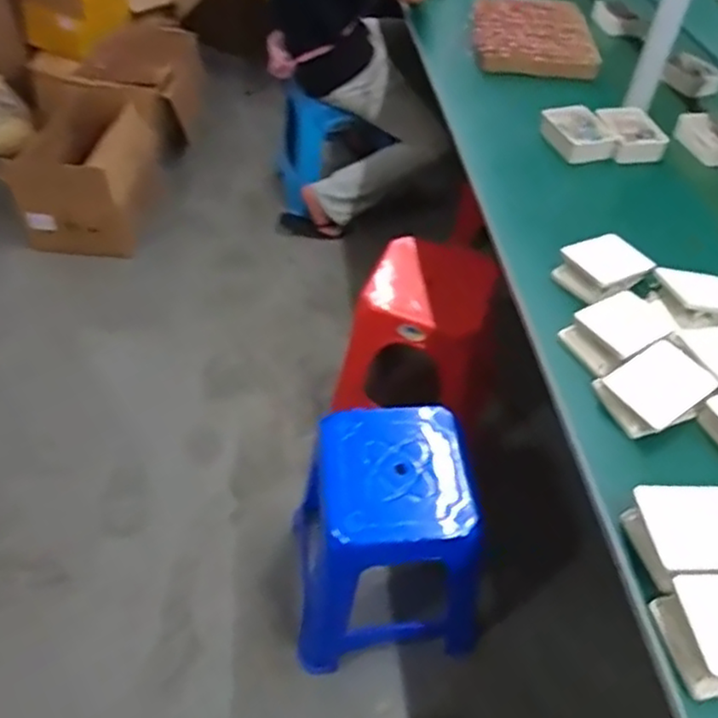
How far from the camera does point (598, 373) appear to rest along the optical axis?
958 mm

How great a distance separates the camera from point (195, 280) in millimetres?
2000

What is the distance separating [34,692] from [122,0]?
2178 millimetres

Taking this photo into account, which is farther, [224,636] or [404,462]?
[224,636]

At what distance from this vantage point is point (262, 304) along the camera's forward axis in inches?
78.23

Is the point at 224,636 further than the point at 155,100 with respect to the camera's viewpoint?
No

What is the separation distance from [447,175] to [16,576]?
160.0cm

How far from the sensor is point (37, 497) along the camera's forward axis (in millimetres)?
1597

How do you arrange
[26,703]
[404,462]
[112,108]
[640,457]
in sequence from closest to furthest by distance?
[640,457] < [404,462] < [26,703] < [112,108]

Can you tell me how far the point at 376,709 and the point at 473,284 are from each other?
0.96 meters

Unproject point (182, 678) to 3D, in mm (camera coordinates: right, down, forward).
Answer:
(-349, 633, 1448)

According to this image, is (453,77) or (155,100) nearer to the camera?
(453,77)

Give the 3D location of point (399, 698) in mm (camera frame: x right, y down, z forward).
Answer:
(83, 654, 1382)

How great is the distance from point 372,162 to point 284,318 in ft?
1.88

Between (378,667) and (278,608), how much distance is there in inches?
9.46

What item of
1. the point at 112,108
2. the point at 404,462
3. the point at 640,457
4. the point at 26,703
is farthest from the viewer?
the point at 112,108

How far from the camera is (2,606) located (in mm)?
1494

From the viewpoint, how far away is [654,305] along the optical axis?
1033 mm

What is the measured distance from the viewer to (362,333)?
4.694 feet

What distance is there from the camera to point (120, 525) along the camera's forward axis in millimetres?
1540

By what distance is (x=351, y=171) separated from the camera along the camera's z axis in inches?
82.54

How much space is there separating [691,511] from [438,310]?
3.213ft

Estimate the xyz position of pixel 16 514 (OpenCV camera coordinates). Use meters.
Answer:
(-0.755, 0.334, 1.581)
